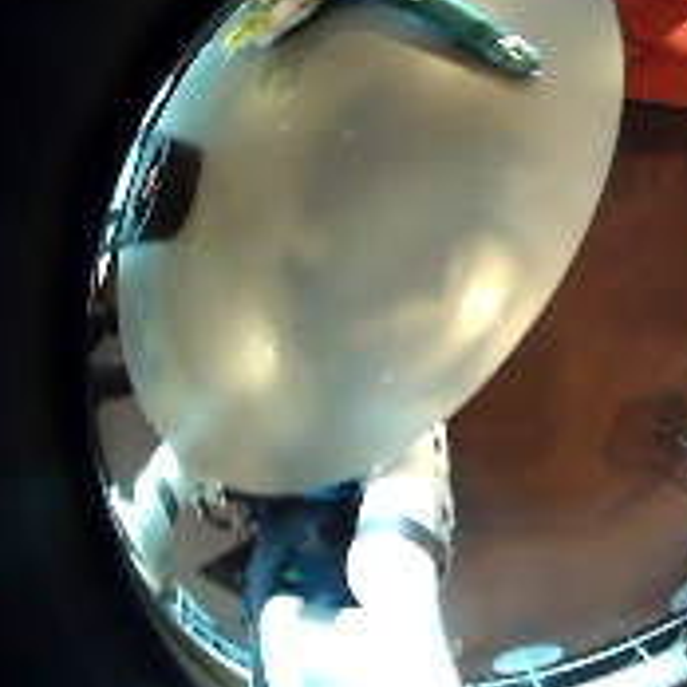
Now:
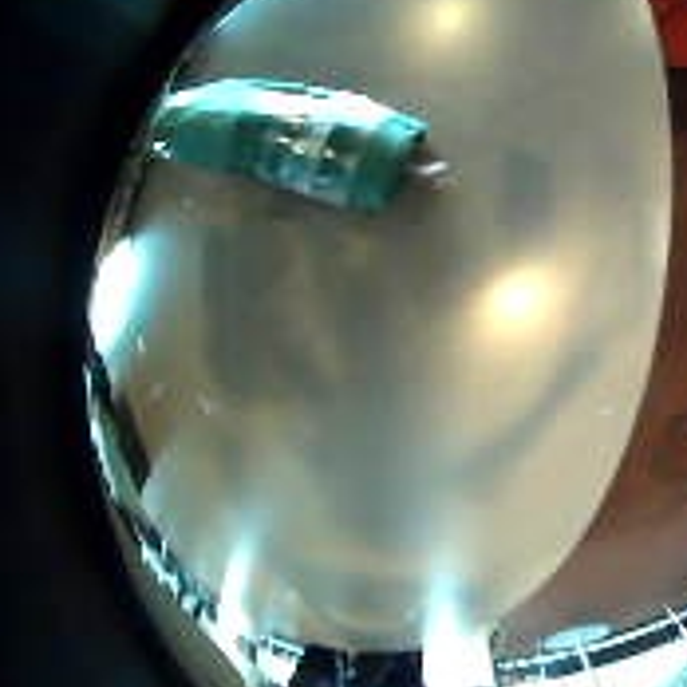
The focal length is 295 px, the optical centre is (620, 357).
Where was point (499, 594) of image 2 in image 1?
[480, 353]
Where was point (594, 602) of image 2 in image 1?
[545, 615]
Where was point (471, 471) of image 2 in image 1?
[507, 205]
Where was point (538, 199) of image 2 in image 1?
[570, 99]
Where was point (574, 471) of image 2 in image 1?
[561, 226]
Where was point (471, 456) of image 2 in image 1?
[511, 195]
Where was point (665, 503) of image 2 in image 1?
[618, 499]
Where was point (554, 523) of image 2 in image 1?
[541, 268]
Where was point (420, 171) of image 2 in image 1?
[531, 78]
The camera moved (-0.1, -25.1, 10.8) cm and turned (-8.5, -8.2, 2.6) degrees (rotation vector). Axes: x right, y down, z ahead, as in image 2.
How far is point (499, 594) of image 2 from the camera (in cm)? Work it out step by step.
Same point in image 1: (480, 353)
Lens distortion: too large to triangulate
Depth ≈ 20.4 cm
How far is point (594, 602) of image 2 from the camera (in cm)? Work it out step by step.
Same point in image 1: (545, 615)
Lens distortion: too large to triangulate
Depth ≈ 177.7 cm
